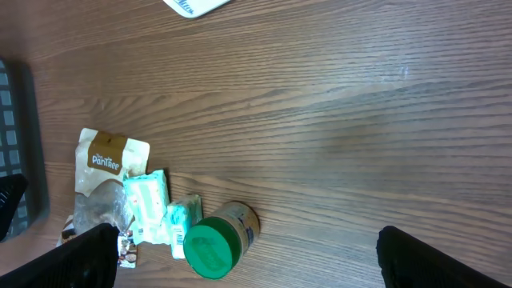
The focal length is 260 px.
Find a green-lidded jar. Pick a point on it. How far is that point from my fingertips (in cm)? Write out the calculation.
Where the fingertips would meet: pixel (253, 238), depth ≈ 9.5 cm
Green-lidded jar: pixel (219, 239), depth ≈ 28.5 cm
Ahead = object depth - fingertip depth = 28.5 - 9.5 = 19.0 cm
Right of the fingertips ≈ -3.7 cm
Down from the fingertips ≈ 7.2 cm
Straight-line distance = √(ahead² + right² + down²) = √(19.0² + (-3.7)² + 7.2²) = 20.7 cm
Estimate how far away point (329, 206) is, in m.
0.316
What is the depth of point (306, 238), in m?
0.332
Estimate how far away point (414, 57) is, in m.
0.263
